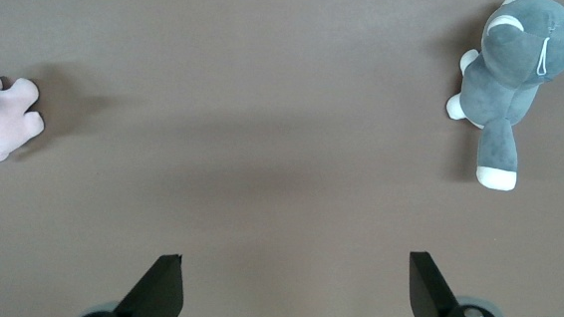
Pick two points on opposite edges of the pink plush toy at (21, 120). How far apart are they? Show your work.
True size ≈ 10.5 cm
Endpoints: (21, 79), (21, 145)
Apparent size = 145 - 79 = 66 px
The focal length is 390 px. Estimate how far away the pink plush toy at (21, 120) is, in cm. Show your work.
Depth = focal length · true size / apparent size = 390 · 10.5 / 66 = 62.0 cm
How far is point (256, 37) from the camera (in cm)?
61.3
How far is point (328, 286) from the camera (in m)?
0.68
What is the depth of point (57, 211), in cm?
66.3
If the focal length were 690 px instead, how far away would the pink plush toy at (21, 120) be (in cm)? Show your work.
Depth = focal length · true size / apparent size = 690 · 10.5 / 66 = 109.8 cm
